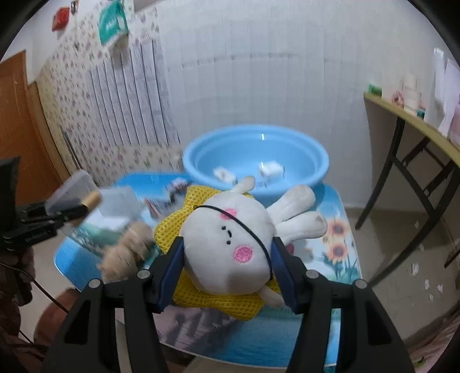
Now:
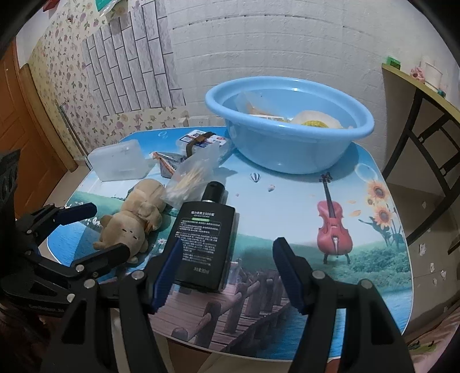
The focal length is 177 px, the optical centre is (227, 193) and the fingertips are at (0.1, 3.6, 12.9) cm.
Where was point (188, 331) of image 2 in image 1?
[161, 332]
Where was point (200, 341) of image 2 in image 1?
[169, 340]
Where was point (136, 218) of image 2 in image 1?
[129, 251]
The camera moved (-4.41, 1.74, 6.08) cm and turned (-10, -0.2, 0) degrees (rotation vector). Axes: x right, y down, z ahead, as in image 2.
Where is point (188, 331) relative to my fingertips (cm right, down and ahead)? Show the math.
In image 1: (161, 332)
Lens distortion: too large to triangulate
Depth by eye: about 11.6 cm
Right of the camera: about -3.4 cm
Down from the camera: about 12.1 cm
From the fingertips = (right, down, depth) - fingertips = (-3.4, 12.1, 11.6) - (0.1, 3.6, 12.9) = (-3.5, 8.5, -1.3) cm
Between the fingers? no
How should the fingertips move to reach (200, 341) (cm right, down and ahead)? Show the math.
In image 1: (169, 340)
Lens distortion: too large to triangulate
Depth by eye: about 11.0 cm
Right of the camera: about -2.3 cm
Down from the camera: about 12.6 cm
From the fingertips = (right, down, depth) - fingertips = (-2.3, 12.6, 11.0) - (0.1, 3.6, 12.9) = (-2.4, 9.0, -1.9) cm
Between the fingers? no
